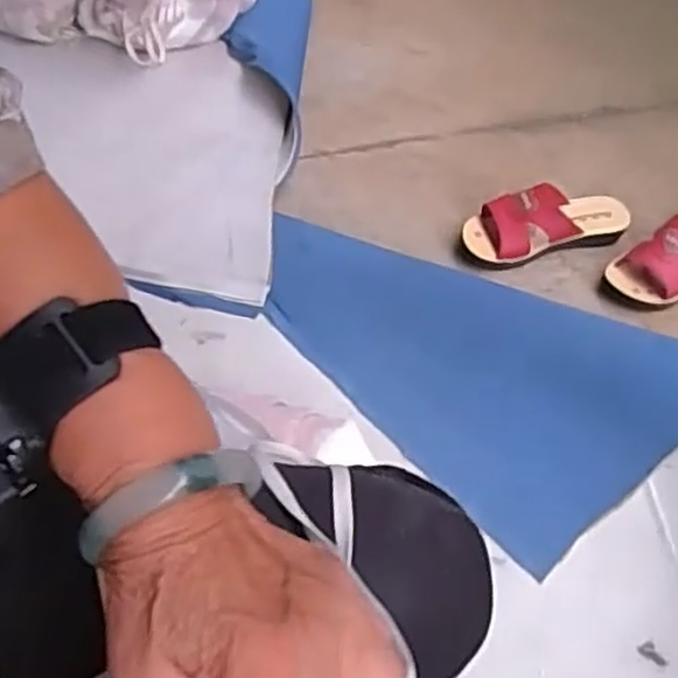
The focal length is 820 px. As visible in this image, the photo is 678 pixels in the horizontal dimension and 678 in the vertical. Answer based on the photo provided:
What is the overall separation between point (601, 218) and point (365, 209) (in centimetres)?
30.5

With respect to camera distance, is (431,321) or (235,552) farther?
(431,321)

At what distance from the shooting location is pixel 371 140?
3.717 feet

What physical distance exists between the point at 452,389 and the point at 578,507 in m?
0.178

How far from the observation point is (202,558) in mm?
270

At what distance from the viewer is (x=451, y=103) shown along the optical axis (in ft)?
3.856

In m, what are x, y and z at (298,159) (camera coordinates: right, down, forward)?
(-0.055, -0.244, 1.095)

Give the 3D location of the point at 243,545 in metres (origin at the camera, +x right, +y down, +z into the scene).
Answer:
(-0.032, 0.069, 0.279)

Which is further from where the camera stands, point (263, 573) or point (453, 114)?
point (453, 114)

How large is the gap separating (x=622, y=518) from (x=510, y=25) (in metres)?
0.812

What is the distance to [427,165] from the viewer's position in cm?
113.0

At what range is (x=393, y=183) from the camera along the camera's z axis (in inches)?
43.48

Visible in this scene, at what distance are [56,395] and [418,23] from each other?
115.1cm

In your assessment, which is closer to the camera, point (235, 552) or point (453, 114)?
point (235, 552)

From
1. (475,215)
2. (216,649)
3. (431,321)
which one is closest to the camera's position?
(216,649)

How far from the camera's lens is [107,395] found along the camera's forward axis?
0.280m

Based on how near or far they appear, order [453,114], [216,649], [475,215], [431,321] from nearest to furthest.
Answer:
[216,649] < [431,321] < [475,215] < [453,114]

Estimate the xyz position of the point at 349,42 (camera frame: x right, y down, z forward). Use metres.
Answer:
(0.016, -0.468, 1.264)

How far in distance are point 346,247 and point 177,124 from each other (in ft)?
1.053

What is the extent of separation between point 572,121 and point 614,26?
0.257m

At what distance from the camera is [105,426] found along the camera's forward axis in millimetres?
279

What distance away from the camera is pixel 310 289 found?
3.158 ft

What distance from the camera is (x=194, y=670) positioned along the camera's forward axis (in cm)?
25.9
